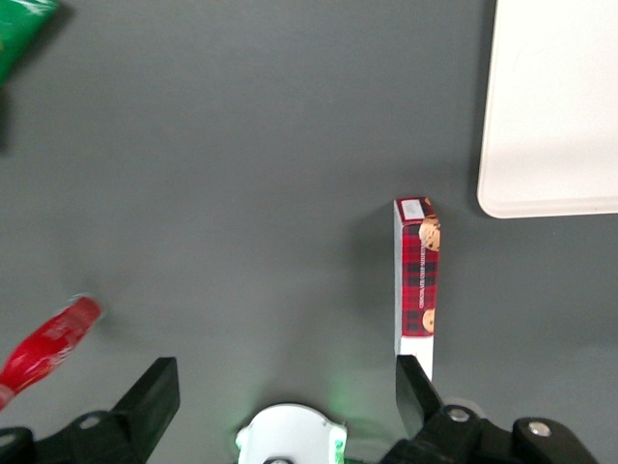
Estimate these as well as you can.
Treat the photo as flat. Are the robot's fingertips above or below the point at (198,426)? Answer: above
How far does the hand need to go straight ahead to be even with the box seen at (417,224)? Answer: about 23.3 cm
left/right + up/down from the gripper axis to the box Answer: right 12.4 cm, then up 2.7 cm
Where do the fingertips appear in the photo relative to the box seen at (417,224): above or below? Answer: below
